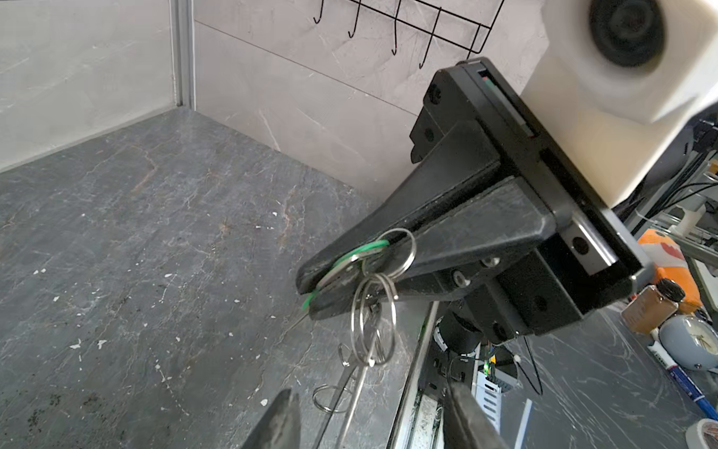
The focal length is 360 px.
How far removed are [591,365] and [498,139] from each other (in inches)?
24.74

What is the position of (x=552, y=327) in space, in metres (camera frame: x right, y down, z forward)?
(0.075, 0.036, 0.136)

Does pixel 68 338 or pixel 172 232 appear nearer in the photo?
pixel 68 338

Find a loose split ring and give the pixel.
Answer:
(330, 398)

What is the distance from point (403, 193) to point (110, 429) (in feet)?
1.41

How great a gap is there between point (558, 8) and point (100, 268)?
0.60 m

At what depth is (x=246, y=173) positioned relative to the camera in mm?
749

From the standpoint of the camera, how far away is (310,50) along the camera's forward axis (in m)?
0.75

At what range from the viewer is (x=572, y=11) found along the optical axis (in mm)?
76

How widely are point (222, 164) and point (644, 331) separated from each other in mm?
886

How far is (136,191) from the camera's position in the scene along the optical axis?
634 millimetres

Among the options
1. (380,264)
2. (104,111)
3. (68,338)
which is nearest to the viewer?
(380,264)

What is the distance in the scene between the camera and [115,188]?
0.63m

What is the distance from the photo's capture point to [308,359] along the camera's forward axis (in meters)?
0.49

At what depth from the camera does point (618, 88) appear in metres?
0.07

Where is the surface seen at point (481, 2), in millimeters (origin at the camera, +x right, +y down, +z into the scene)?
(211, -356, 588)

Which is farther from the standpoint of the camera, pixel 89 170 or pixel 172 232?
pixel 89 170

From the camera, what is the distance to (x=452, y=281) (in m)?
0.15
